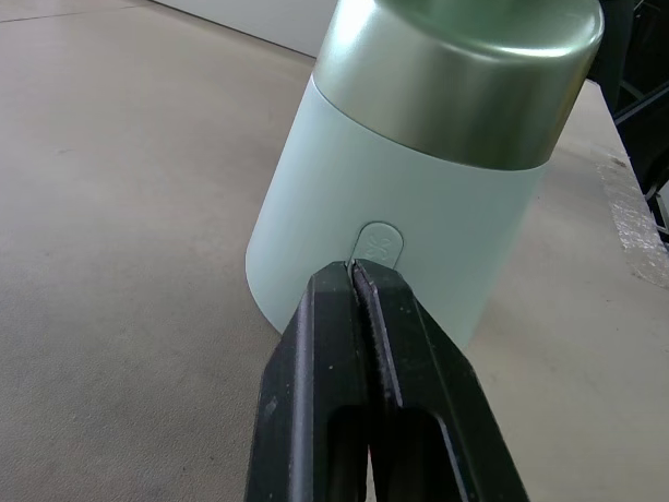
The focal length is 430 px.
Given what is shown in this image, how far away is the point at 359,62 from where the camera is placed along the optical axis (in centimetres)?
9.2

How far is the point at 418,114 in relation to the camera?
3.54 inches

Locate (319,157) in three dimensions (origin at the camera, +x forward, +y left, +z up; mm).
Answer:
(102, 4, 22)

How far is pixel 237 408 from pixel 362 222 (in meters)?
0.053

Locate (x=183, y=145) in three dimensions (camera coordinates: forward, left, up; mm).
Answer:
(181, 64, 45)

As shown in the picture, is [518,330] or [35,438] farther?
[518,330]

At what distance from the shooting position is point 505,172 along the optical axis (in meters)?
0.098

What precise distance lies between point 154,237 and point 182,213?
16 mm

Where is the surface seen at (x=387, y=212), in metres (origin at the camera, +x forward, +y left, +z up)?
(0.098, -0.012, 0.009)

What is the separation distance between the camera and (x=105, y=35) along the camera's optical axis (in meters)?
0.250

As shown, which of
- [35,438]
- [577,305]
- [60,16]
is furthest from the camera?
[60,16]

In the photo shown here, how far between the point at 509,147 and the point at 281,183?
5.6 cm

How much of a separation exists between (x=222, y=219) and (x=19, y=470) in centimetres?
9.1

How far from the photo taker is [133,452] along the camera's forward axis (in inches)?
3.45

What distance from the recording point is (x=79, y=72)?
0.677 ft

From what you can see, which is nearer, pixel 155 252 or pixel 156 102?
pixel 155 252

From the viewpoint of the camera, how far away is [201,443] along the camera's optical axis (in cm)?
9.2

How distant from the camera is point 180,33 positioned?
11.27 inches

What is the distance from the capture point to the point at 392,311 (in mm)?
75

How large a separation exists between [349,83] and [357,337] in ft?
0.188

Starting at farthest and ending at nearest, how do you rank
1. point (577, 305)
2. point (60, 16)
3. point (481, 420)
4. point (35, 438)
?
point (60, 16), point (577, 305), point (35, 438), point (481, 420)

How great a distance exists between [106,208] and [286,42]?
9.05 inches

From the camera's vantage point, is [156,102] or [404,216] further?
[156,102]
